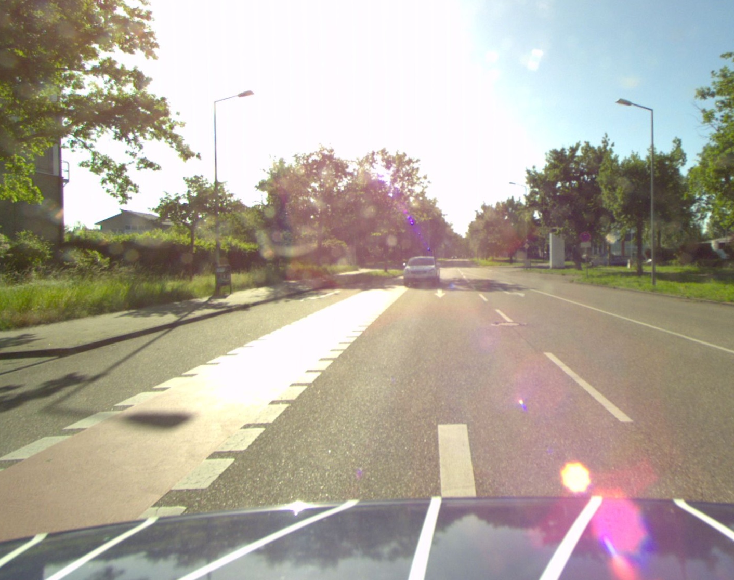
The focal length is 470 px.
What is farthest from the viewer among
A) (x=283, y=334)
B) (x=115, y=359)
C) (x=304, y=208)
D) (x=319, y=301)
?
(x=304, y=208)

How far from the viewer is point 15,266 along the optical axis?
73.8 feet

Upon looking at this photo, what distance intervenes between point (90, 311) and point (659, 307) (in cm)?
1721

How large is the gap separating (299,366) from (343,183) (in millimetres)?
42010

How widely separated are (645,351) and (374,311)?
27.7 ft

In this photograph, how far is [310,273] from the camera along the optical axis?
36.2 m

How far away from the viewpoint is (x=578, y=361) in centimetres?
701

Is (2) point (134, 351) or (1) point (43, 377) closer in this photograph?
(1) point (43, 377)

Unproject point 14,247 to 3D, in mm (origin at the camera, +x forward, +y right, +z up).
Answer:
(22590, -14630, 1924)

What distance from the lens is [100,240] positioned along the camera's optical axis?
89.6 feet

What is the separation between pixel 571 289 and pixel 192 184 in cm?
1890

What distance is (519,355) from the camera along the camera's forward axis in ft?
24.7

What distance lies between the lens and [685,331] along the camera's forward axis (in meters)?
9.61

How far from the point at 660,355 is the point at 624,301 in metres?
10.3

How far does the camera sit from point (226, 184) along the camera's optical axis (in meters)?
24.9

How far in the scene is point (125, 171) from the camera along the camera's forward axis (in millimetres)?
16768

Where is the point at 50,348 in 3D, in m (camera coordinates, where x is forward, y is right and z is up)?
(10.17, -5.90, -1.08)

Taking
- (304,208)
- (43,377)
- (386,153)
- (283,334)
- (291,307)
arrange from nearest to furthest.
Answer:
(43,377) < (283,334) < (291,307) < (304,208) < (386,153)

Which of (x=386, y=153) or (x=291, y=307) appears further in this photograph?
(x=386, y=153)

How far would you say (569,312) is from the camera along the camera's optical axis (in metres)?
13.2

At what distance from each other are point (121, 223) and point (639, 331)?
85210mm

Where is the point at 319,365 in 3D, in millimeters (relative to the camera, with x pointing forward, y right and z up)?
(7819, -665, -1179)

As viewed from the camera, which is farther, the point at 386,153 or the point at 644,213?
the point at 386,153
